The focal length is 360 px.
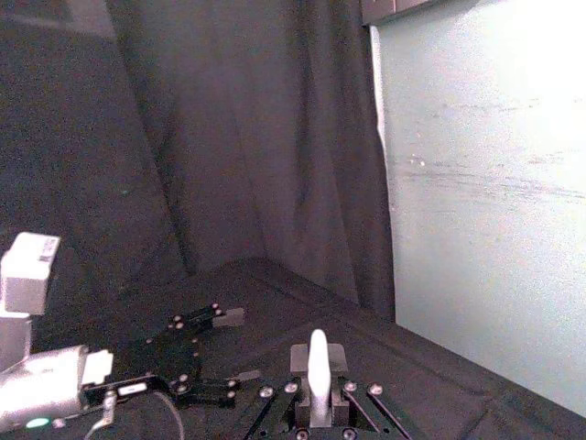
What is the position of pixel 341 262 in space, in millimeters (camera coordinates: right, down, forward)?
(126, 107, 918)

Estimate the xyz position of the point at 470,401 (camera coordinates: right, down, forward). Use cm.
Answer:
(19.0, 19.4, 38.2)

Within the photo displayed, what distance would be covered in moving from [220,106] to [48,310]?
0.53 meters

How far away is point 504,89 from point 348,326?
47.5cm

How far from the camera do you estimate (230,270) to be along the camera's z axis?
82.1 cm

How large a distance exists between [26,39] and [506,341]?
1.04 meters

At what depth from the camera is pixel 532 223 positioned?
627 millimetres

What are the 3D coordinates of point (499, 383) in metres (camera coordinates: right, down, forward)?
(0.230, 0.181, 0.397)

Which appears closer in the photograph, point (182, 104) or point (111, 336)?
point (111, 336)

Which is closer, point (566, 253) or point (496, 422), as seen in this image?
point (496, 422)

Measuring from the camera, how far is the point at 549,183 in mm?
589

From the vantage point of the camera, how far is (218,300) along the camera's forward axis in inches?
27.18

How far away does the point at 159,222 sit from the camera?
773 mm

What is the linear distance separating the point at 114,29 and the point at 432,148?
0.65m

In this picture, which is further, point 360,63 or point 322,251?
point 322,251

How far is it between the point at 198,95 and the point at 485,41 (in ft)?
1.77

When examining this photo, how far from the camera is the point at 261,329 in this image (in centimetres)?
57.4

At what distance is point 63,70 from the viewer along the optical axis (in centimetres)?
62.6

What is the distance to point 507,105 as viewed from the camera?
0.61 metres

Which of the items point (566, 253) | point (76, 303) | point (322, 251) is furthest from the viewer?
point (322, 251)

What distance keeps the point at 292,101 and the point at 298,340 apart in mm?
514

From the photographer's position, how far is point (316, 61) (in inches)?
30.86

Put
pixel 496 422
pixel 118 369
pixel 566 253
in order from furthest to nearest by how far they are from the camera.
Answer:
1. pixel 566 253
2. pixel 496 422
3. pixel 118 369
